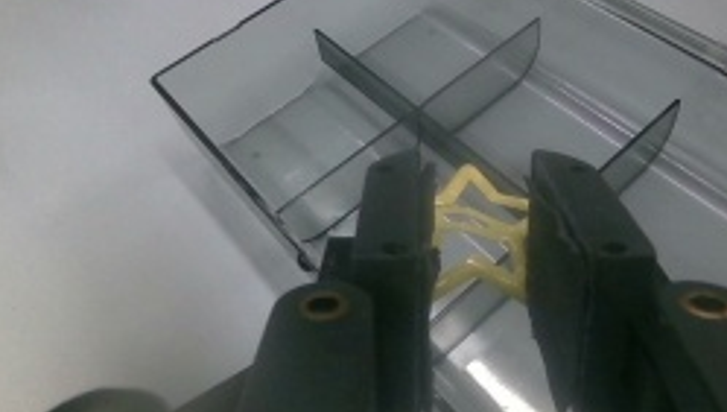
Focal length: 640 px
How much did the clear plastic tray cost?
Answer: The photo can't show what the tray cost.
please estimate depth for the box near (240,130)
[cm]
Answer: about 24.7 cm
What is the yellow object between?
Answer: The two black gripper jaws
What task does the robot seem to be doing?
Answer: Moving a small item over a divided tray
